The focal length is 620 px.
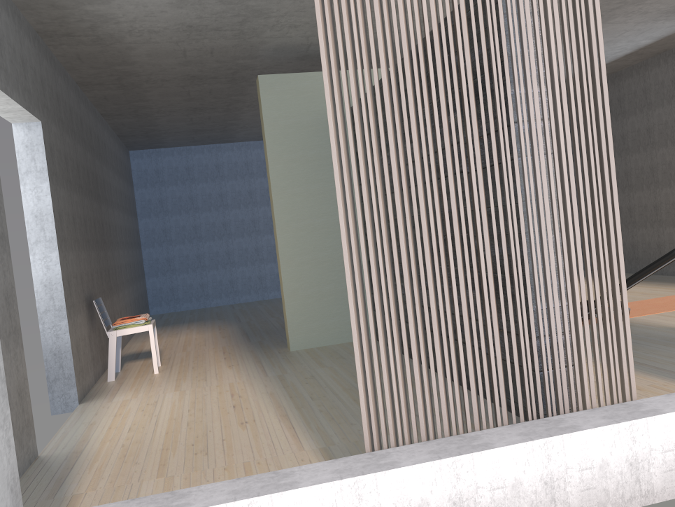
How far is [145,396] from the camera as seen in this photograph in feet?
14.9

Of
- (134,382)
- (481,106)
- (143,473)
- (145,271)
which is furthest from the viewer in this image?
(145,271)

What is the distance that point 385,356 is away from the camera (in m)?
2.20

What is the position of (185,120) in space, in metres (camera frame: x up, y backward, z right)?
(1.80, -8.42, -2.05)

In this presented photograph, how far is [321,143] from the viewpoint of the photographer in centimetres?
572

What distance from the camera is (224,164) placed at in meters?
10.7

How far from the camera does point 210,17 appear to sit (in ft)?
15.6

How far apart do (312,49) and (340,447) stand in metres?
4.05

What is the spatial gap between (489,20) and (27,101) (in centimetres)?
323

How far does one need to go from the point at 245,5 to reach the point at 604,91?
120 inches

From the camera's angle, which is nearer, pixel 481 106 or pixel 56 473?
pixel 481 106

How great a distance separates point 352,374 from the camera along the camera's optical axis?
4465 mm

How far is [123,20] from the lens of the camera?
463 centimetres

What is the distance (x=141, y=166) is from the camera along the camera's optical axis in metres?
10.4

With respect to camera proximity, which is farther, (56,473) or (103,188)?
(103,188)

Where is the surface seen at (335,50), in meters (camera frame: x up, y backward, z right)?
(0.71, -2.17, -0.01)

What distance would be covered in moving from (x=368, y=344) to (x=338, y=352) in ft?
10.5

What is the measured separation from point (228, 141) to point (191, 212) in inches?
53.5

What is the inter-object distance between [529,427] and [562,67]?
133 cm

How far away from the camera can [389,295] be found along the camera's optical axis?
2.19 meters

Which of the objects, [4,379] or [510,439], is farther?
[510,439]

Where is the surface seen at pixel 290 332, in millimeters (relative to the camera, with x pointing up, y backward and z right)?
(-720, -5676, -429)

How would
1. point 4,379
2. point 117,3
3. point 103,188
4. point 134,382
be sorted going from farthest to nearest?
point 103,188 > point 134,382 > point 117,3 > point 4,379
